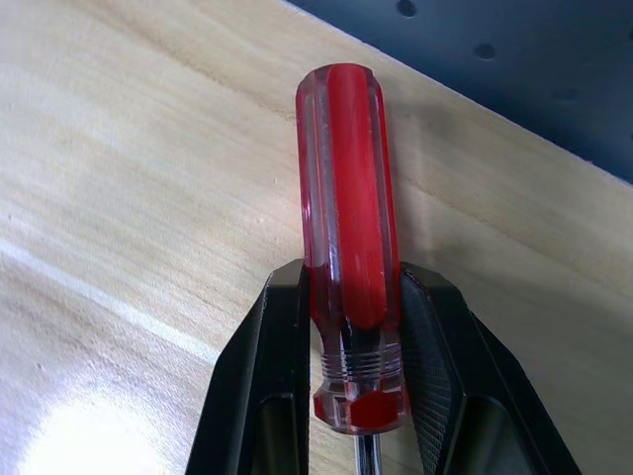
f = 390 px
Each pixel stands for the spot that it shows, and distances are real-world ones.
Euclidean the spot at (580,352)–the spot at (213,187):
11.5 centimetres
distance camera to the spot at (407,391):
8.7 centimetres
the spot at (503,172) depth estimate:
11.6 centimetres
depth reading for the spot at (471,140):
11.7 centimetres
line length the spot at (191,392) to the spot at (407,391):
5.9 centimetres
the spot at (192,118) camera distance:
11.8 centimetres
